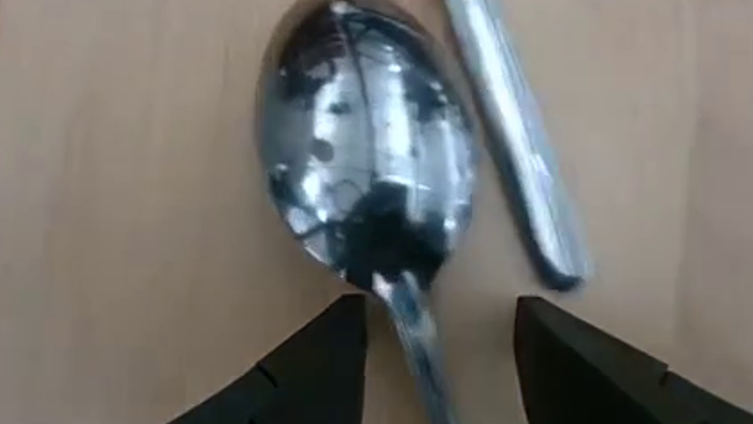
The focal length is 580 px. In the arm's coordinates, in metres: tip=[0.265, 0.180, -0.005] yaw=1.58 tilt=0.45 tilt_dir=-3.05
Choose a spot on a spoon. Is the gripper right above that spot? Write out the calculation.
Spoon: at (358, 140)
Going straight down, the gripper lands at: (444, 310)
Error right in the picture ≈ -0.015 m
Error up in the picture ≈ 0.029 m
Picture right, in the arm's axes = (cos(yaw), sin(yaw)) = (cos(1.58), sin(1.58)) = (-0.009, 1.000)
Picture up, in the arm's axes = (-sin(yaw), cos(yaw)) = (-1.000, -0.009)
Move = error right * picture right + error up * picture up = -0.015 * (-0.009, 1.000) + 0.029 * (-1.000, -0.009) = (-0.029, -0.015) m
Goal = tip + move = (0.265, 0.180) + (-0.029, -0.015) = (0.236, 0.165) m
Distance to move = sqrt((-0.029)^2 + (-0.015)^2) = 0.033 m
Lined up (within 0.02 m)? 0.033 >= 0.02, so no
